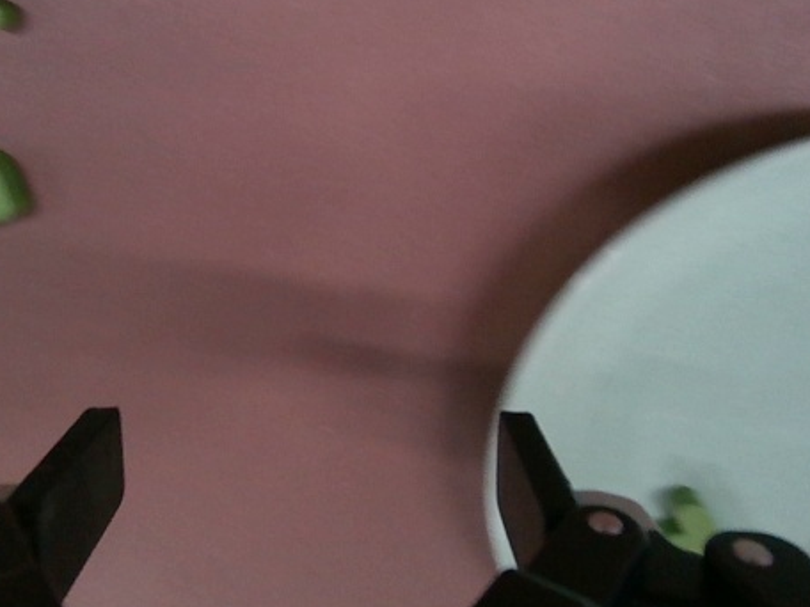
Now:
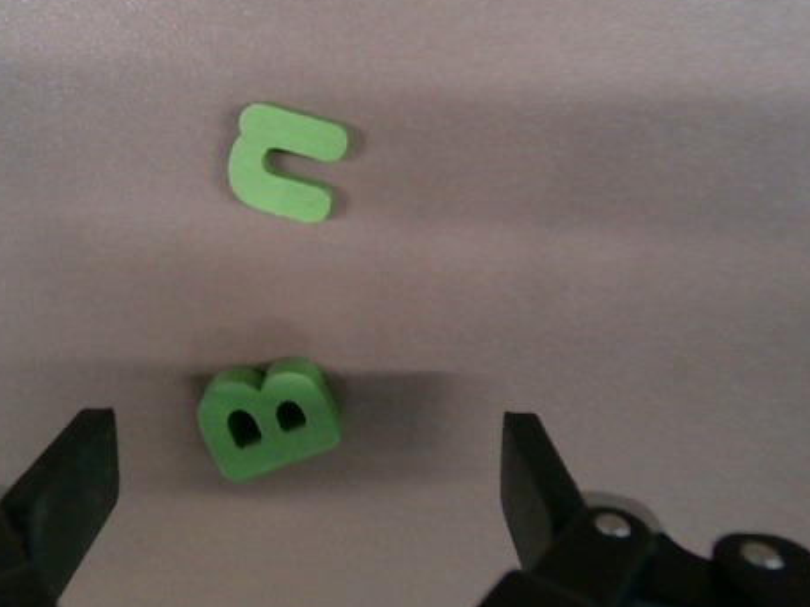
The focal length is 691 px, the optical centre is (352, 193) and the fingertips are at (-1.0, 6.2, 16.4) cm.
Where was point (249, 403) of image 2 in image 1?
out of view
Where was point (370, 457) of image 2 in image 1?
[50, 235]
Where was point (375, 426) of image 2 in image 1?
[53, 210]
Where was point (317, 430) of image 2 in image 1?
out of view
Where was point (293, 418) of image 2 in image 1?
out of view
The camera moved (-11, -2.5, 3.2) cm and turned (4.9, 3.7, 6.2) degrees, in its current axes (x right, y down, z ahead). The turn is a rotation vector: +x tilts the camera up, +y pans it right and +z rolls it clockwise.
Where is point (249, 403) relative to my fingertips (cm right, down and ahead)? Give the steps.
In image 1: out of view, so can't triangulate
Depth: about 16.3 cm
Right of the camera = (x - centre x) * depth / focal length = (249 - 352) * 16.3 / 691 = -2.4 cm
Down from the camera = (y - centre y) * depth / focal length = (403 - 193) * 16.3 / 691 = 5.0 cm
From the fingertips = (right, down, depth) - fingertips = (-2.4, 5.0, 16.3) - (-1.0, 6.2, 16.4) = (-1.4, -1.2, -0.1) cm
Would the fingertips close on that exact spot? maybe
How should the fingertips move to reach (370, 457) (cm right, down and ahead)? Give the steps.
In image 1: (50, 235)
Lens distortion: small
Without the rotation = (50, 235) rotated by (-4.9, -3.7, -6.2) degrees = (1, 333)
Disparity in x = 1 - 370 = -369 px
Pixels from centre = 1 - 352 = -351 px
Depth = (focal length * move right - pixels from centre * move ahead) / disparity = (691 * (-11) - (-351) * 3.2) / (-369) = (-7601 - (-1123.2)) / (-369) = -6477.8 / (-369) = 17.6 cm
Right of the camera = (x - centre x) * depth / focal length = (370 - 352) * 17.6 / 691 = 0.5 cm
Down from the camera = (y - centre y) * depth / focal length = (457 - 193) * 17.6 / 691 = 6.7 cm
From the fingertips = (right, down, depth) - fingertips = (0.5, 6.7, 17.6) - (-1.0, 6.2, 16.4) = (1.5, 0.5, 1.2) cm
Would the fingertips close on that exact spot? maybe
